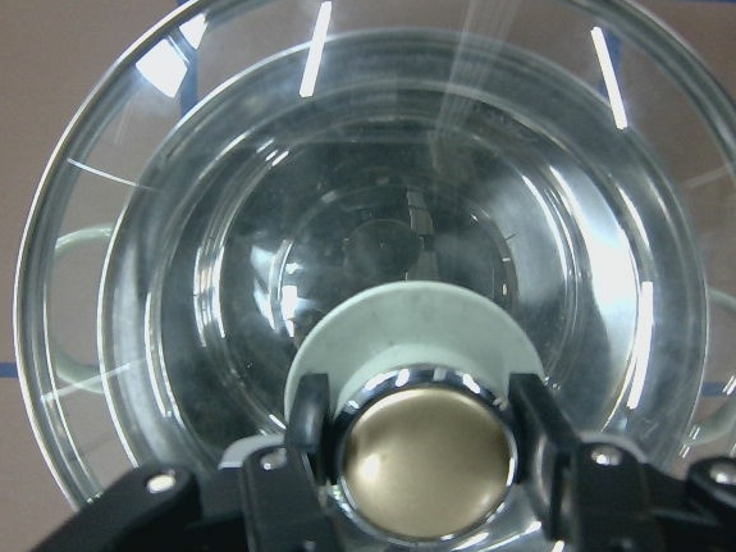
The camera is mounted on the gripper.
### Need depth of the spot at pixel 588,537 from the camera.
8.2 cm

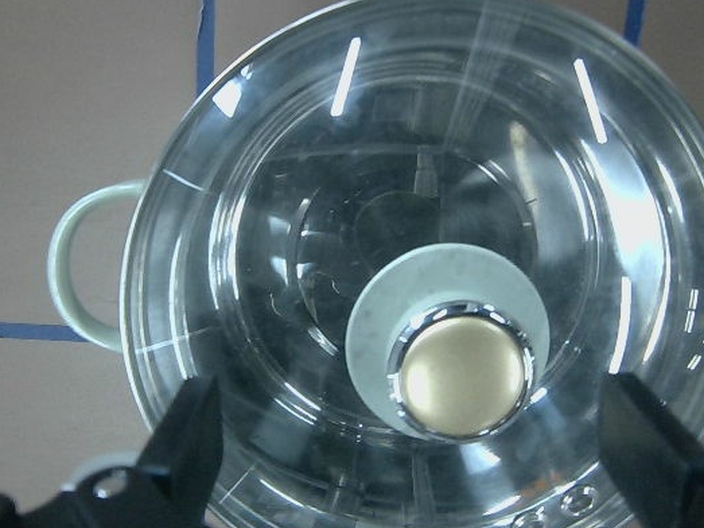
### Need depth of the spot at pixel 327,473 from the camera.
29.4 cm

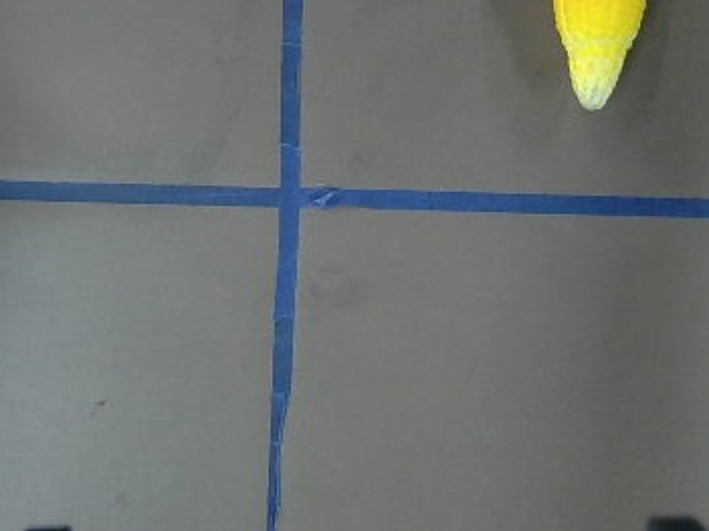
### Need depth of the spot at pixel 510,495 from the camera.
50.2 cm

